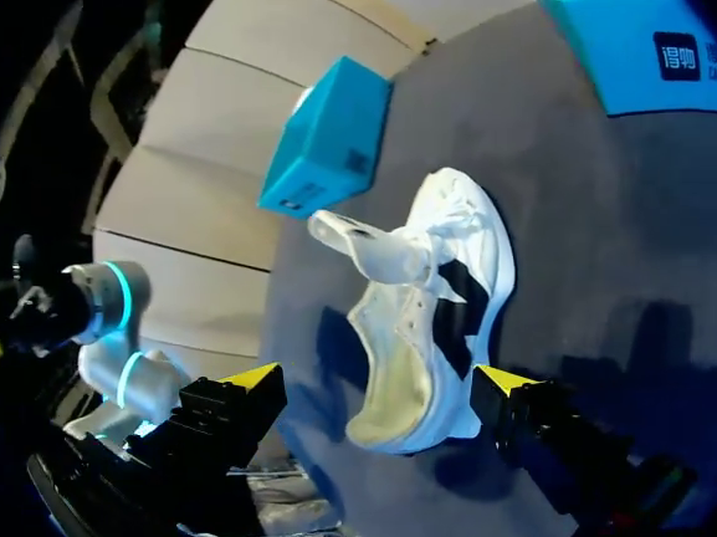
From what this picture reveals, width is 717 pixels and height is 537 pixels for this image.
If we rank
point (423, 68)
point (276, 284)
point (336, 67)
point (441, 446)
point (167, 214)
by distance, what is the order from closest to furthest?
1. point (441, 446)
2. point (423, 68)
3. point (336, 67)
4. point (276, 284)
5. point (167, 214)

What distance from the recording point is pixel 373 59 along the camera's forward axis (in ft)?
5.457

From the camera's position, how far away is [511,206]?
0.234m

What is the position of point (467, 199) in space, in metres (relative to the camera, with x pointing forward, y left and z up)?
(0.224, -0.101, 0.065)

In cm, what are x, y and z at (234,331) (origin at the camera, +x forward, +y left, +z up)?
(171.6, 90.9, -44.7)

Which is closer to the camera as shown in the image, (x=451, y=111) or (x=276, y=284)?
(x=451, y=111)

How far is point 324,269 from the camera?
55.9 centimetres

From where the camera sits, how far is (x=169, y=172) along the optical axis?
4.520 feet

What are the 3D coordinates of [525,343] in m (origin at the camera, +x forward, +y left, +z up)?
(0.195, -0.149, -0.068)

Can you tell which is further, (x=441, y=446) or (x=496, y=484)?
(x=441, y=446)

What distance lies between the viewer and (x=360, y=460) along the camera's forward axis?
334 mm

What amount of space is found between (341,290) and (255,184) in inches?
63.32

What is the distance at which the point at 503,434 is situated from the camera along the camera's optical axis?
2.60 inches

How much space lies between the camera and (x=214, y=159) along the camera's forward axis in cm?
160.1

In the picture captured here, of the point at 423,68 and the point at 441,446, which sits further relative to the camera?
the point at 423,68

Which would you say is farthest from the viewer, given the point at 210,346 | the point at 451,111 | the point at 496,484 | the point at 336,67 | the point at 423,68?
the point at 210,346

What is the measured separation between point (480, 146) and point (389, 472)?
0.455 m

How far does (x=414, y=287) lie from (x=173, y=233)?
5.482ft

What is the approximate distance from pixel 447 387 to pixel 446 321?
0.053m

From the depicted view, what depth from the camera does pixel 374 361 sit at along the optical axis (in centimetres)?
23.1

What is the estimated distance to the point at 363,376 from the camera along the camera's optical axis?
0.377 m

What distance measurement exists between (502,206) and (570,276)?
10.7 cm

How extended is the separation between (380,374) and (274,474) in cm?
248.1
